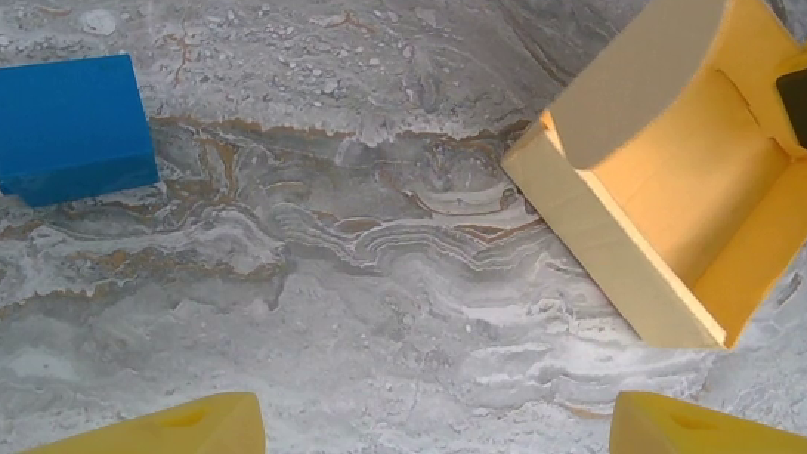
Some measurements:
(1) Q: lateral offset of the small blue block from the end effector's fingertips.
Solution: 10.3 cm left
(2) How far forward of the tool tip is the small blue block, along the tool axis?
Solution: Roughly 8.4 cm
